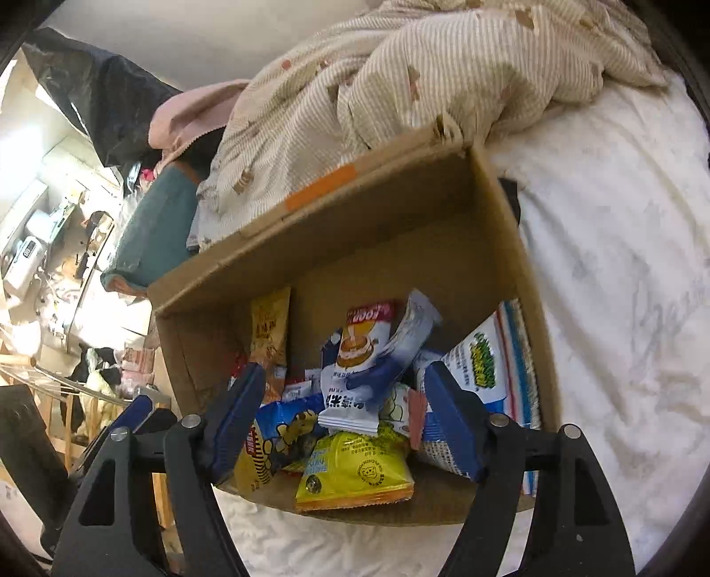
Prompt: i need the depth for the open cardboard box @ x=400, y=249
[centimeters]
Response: 21.1 centimeters, roughly.

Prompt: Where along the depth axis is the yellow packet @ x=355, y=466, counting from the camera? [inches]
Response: 5.5 inches, roughly.

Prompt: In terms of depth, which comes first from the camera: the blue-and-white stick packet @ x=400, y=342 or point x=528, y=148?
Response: It looks like the blue-and-white stick packet @ x=400, y=342 is nearer.

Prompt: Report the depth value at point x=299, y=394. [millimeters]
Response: I'd estimate 222 millimeters.

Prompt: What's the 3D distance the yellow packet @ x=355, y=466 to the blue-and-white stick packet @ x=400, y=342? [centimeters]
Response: 8.3 centimeters or so.

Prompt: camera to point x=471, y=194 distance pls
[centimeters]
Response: I'd say 15.3 centimeters.

